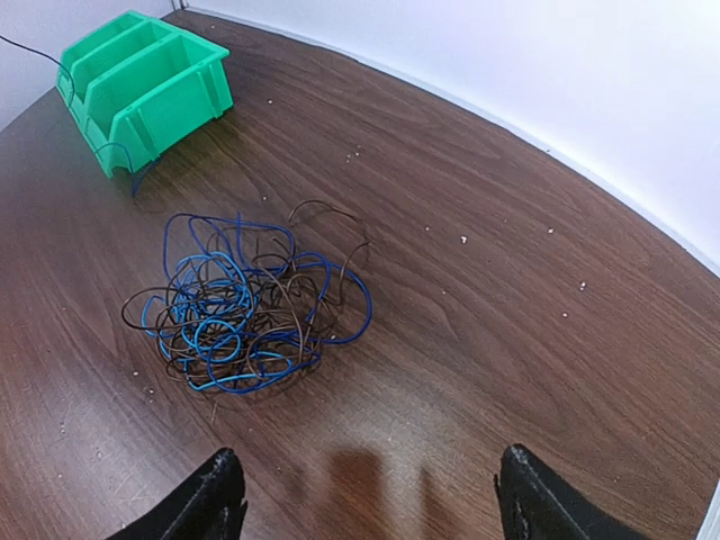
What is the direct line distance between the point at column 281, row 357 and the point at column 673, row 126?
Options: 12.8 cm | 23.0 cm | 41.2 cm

41.2 cm

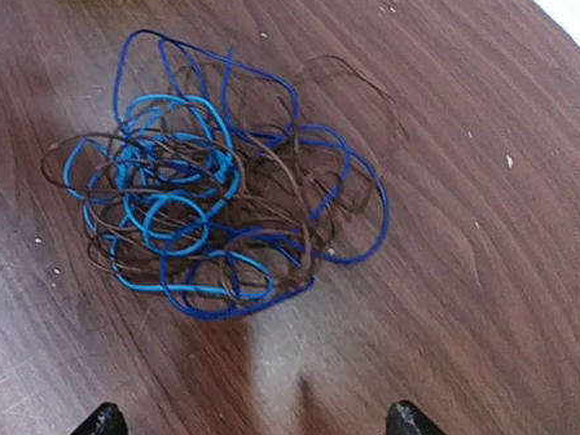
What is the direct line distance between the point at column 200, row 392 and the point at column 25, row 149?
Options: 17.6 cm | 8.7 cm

17.6 cm

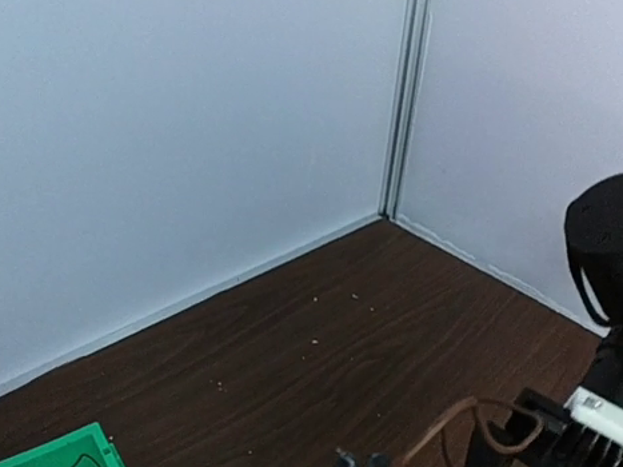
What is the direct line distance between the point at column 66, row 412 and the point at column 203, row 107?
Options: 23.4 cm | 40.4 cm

40.4 cm

